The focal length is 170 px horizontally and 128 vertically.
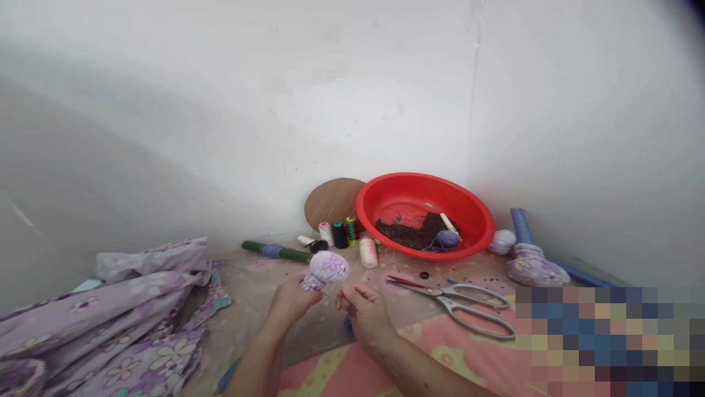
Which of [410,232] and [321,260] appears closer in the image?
[321,260]

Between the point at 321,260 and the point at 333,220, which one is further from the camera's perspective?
the point at 333,220

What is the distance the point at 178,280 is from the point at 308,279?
0.907 feet

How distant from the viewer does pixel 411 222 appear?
0.615 metres

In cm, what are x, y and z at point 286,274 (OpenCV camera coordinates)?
(-16.7, 28.6, 47.7)

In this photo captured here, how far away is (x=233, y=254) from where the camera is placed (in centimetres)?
58.5

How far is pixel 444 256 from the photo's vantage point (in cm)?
40.7

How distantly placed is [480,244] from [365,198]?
332mm

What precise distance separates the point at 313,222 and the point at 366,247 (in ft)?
0.678

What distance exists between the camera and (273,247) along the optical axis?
553mm

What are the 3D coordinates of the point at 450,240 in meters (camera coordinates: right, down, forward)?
(0.283, 0.155, 0.467)

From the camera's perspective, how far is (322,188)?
567mm

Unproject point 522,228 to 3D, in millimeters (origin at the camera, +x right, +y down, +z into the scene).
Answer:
(465, 113, 455)

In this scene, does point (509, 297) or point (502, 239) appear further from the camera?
point (502, 239)

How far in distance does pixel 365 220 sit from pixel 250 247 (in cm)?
42.5

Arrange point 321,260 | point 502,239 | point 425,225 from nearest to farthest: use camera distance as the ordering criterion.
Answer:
point 321,260 < point 502,239 < point 425,225

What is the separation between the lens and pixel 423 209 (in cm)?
66.9

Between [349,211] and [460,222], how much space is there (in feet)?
1.276

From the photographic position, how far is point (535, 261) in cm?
35.6

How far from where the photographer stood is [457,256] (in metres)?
0.409

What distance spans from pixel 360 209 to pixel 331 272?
0.243 metres

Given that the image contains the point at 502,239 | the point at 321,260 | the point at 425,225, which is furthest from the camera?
the point at 425,225

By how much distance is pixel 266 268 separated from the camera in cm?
51.2
